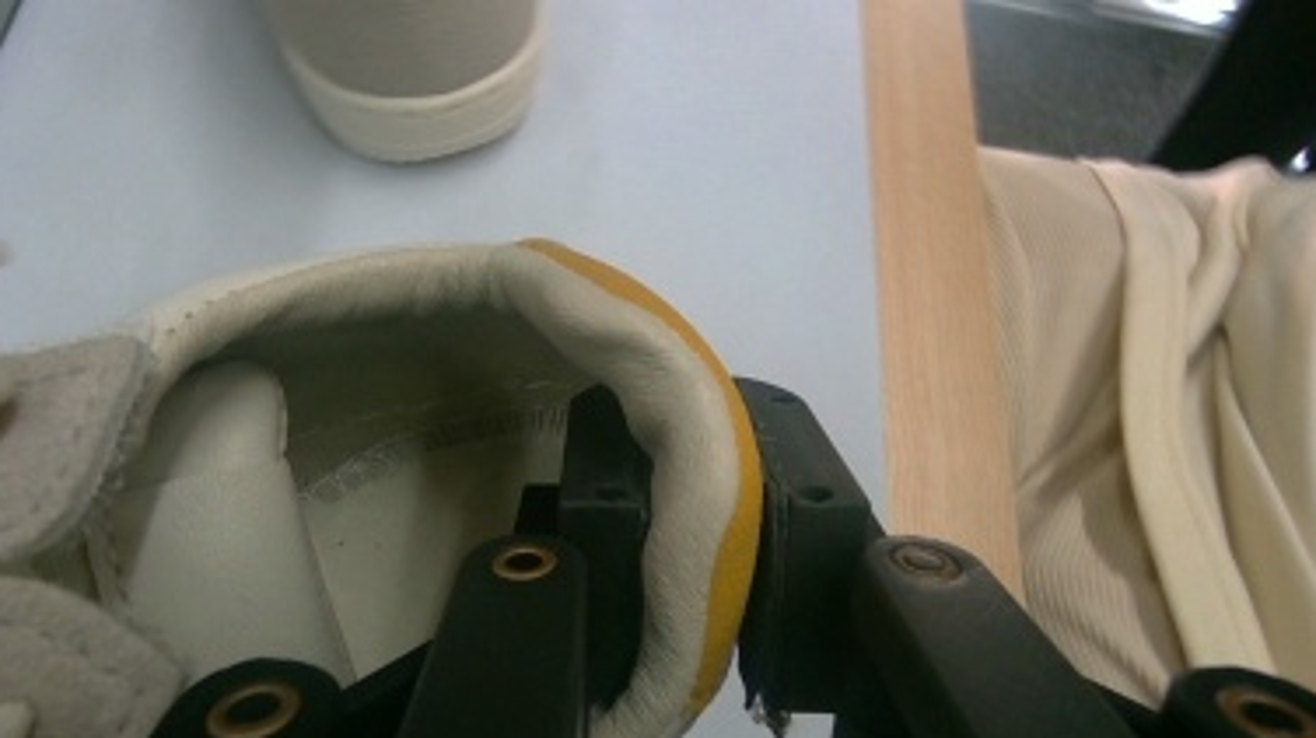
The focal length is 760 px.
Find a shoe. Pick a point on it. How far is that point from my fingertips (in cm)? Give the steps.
Where the fingertips would meet: pixel (674, 470), depth ≈ 11.4 cm
Shoe: pixel (414, 71), depth ≈ 15.9 cm
Forward = object depth − fingertip depth = 15.9 − 11.4 = 4.5 cm
Right of the fingertips ≈ -5.1 cm
Down from the fingertips ≈ -8.1 cm
Total distance = √(forward² + right² + down²) = √(4.5² + (-5.1)² + (-8.1)²) = 10.6 cm
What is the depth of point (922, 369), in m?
0.197
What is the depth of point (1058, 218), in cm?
26.0
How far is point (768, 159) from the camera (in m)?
0.193
